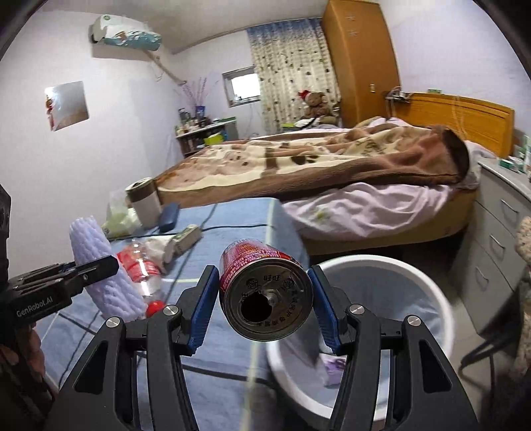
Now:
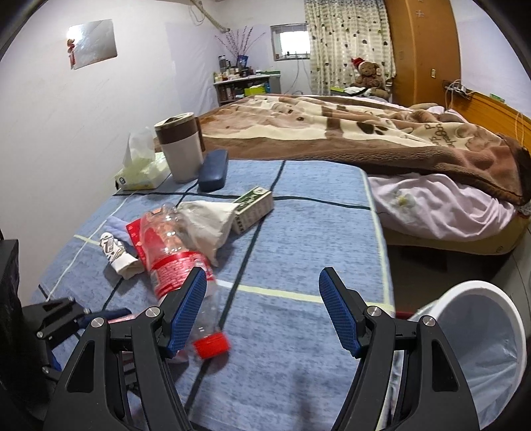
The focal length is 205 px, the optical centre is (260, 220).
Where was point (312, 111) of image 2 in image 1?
[257, 154]
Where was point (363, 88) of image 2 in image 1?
[312, 118]
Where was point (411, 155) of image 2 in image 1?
[325, 175]
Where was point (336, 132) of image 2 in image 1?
[271, 170]
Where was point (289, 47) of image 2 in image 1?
[241, 92]
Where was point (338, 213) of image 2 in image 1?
[243, 232]
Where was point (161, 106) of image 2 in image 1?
[131, 162]
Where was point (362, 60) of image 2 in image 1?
[308, 92]
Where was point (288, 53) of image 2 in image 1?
[240, 98]
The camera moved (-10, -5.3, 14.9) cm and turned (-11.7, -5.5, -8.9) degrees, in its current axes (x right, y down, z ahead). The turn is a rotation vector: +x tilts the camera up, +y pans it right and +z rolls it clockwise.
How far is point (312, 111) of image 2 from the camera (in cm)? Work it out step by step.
Same point in image 1: (257, 154)
Lens distortion: too large to triangulate
Depth by eye ≈ 91.1 cm
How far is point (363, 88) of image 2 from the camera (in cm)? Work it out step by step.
Same point in image 1: (312, 118)
Lens distortion: too large to triangulate
Depth by eye ≈ 168.0 cm
